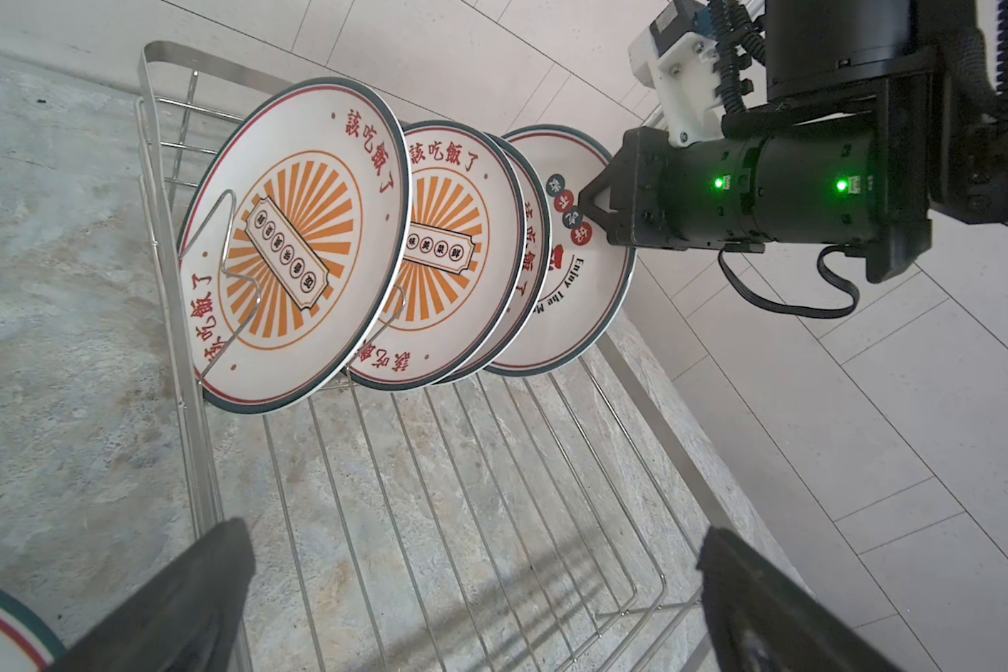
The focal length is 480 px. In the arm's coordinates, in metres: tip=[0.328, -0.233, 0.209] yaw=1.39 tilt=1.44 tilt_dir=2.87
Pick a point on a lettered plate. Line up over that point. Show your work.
Lettered plate: pixel (569, 298)
Spot straight below the gripper: below the picture
Error right in the picture ~ 0.147 m
Error up in the picture ~ 0.252 m
Picture right, in the arm's axes = (cos(yaw), sin(yaw)) = (cos(1.39), sin(1.39)) = (0.180, 0.984)
Picture up, in the arm's axes = (-sin(yaw), cos(yaw)) = (-0.984, 0.180)
Move = error right * picture right + error up * picture up = 0.147 * (0.180, 0.984) + 0.252 * (-0.984, 0.180) = (-0.222, 0.190) m
New position = tip + move = (0.328, -0.233) + (-0.222, 0.190) = (0.106, -0.043) m
Length of the move = sqrt((-0.222)**2 + 0.190**2) = 0.292 m
Lined up to begin with (within 0.02 m)? 0.292 >= 0.02, so no
